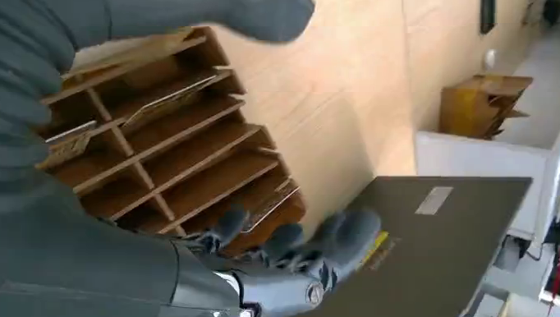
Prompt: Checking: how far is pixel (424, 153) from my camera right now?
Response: 73.5 centimeters

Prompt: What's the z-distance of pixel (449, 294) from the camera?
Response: 34.5 centimeters

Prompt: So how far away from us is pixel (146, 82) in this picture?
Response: 28.8 centimeters

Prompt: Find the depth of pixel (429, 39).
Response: 68.2 centimeters

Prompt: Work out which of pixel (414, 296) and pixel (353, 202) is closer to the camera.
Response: Pixel (414, 296)

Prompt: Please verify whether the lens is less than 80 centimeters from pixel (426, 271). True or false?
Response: True

